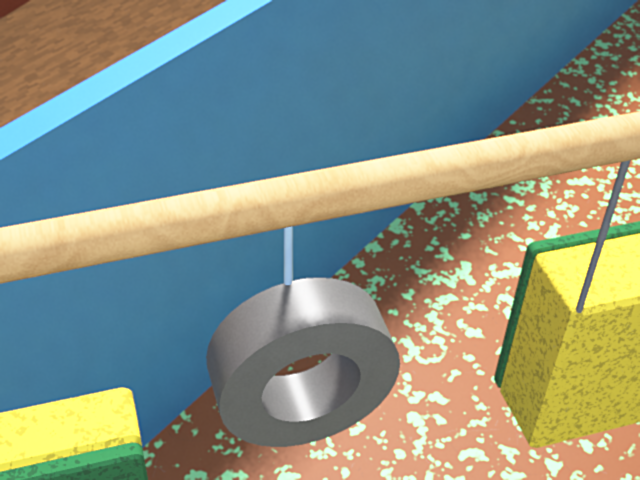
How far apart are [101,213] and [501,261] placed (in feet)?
2.066

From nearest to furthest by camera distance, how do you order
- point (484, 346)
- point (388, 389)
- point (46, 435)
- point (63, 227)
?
point (63, 227)
point (46, 435)
point (388, 389)
point (484, 346)

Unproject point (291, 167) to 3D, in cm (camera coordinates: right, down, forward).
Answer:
(-2.0, -5.2, 67.7)

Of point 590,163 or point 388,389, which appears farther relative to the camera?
point 388,389

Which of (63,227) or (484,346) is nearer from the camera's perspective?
(63,227)

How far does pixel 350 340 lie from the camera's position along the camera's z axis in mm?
281

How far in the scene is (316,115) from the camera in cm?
67.2

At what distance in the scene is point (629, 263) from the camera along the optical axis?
0.359 metres

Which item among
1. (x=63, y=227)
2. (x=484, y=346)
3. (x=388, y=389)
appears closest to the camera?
(x=63, y=227)

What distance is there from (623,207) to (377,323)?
66.8 centimetres

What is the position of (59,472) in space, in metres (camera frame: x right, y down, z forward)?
(-0.075, 0.067, 0.269)

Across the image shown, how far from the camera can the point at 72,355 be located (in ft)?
1.860

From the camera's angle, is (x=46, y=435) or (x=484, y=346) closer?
(x=46, y=435)

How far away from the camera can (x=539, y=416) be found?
38.4cm

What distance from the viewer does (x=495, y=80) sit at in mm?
918

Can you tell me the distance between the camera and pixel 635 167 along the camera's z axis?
938 millimetres

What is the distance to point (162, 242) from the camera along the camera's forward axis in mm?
248

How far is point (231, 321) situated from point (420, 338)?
50.0 centimetres

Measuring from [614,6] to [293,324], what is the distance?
0.967 metres

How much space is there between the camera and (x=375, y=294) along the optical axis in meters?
0.803

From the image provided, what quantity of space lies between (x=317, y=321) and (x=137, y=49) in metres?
2.655

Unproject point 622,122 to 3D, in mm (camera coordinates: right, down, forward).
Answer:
(90, -35, 281)
